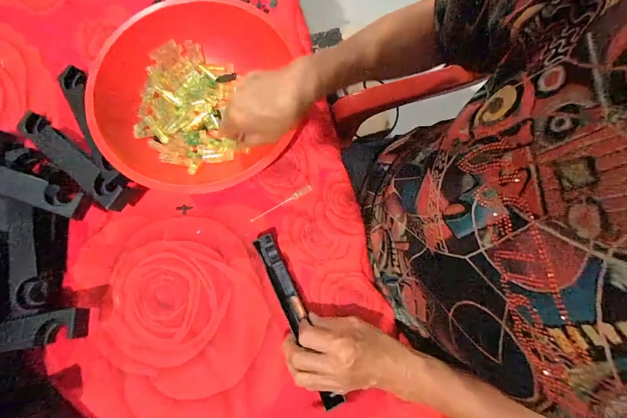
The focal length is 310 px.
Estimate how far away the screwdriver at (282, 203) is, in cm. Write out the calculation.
Edge pixels: (251, 222), (311, 186)
Real size across the view: about 9.0 cm
Size in the image = sqrt((311 - 251)^2 + (222 - 186)^2) = 70 px
Depth = focal length * real size / size in the image = 310 * 9.0 / 70 = 39.9 cm
